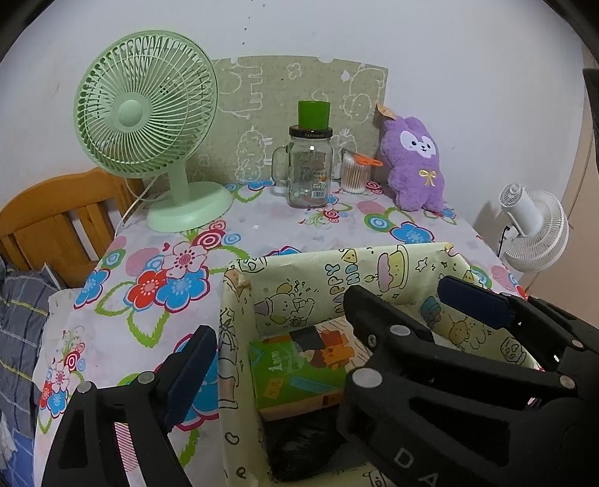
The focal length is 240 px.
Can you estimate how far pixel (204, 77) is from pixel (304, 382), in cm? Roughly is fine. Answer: Somewhere around 33 cm.
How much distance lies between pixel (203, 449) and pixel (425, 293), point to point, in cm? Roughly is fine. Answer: About 25 cm apart.
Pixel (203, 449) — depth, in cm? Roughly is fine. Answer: The camera is 13 cm from pixel (203, 449).
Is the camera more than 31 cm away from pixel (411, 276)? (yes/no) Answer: No
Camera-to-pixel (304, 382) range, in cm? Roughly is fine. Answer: Maybe 12 cm.
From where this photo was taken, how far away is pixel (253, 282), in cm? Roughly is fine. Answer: 17 cm, roughly.
